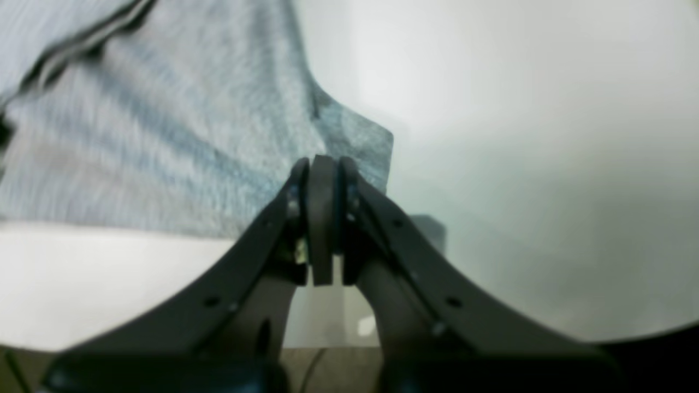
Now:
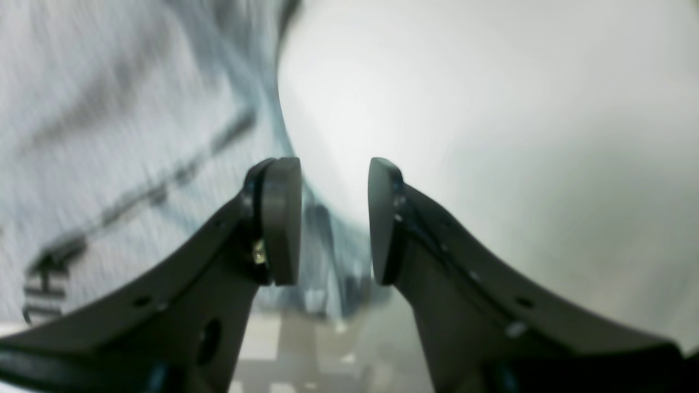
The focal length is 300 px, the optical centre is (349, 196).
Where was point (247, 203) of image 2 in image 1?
on the gripper
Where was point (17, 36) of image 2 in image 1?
out of view
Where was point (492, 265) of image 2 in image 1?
on the gripper
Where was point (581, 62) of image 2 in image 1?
out of view
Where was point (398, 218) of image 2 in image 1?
on the gripper
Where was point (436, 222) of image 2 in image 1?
on the gripper
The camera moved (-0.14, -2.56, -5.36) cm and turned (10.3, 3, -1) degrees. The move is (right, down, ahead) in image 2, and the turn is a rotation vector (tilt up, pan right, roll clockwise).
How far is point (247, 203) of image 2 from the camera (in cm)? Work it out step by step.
Match in image 1: it moves with the camera, so can't triangulate
Depth ~ 8.2 cm
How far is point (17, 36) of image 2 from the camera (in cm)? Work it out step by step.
Match in image 1: out of view, so can't triangulate
Depth ~ 19.5 cm
